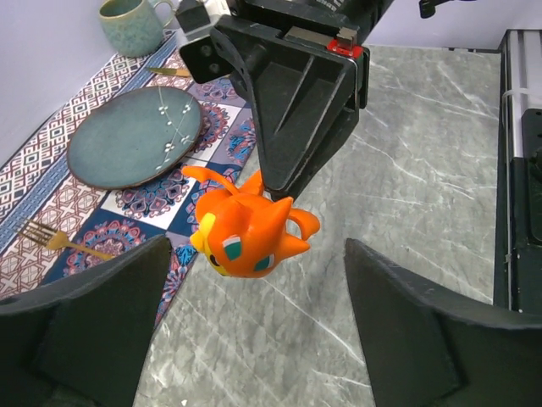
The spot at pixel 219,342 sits 337 millimeters from the camera.
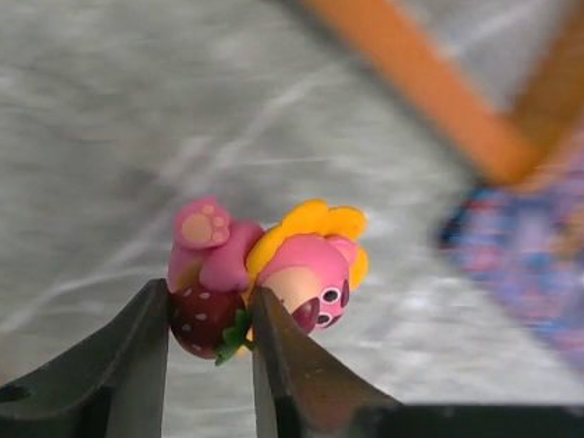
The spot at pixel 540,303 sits 368 millimeters from the camera.
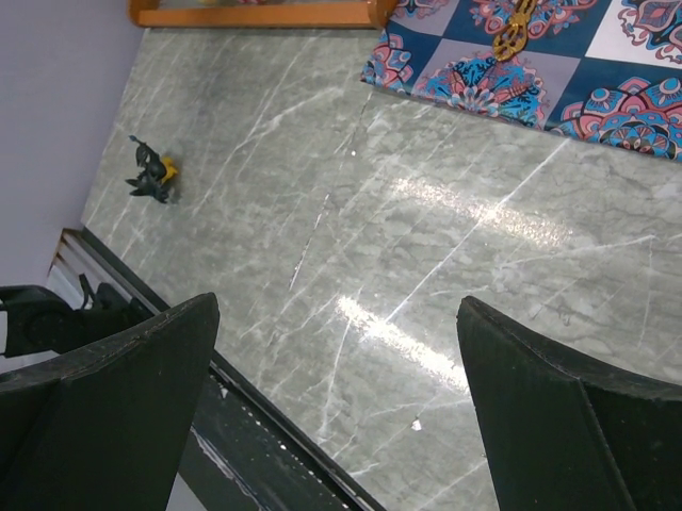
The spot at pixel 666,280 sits 248 millimeters from the camera.
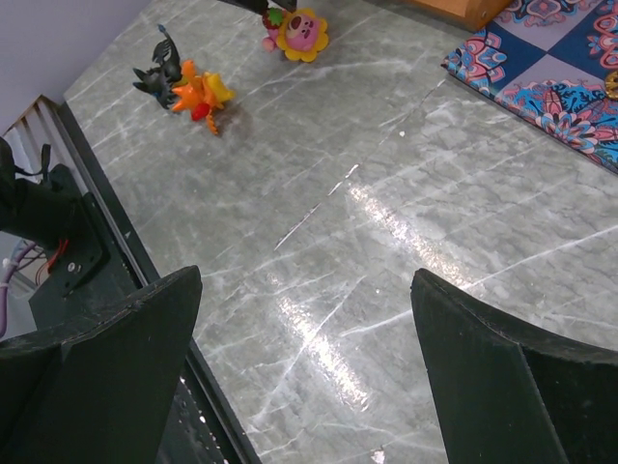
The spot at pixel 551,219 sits 252 millimeters from the camera.
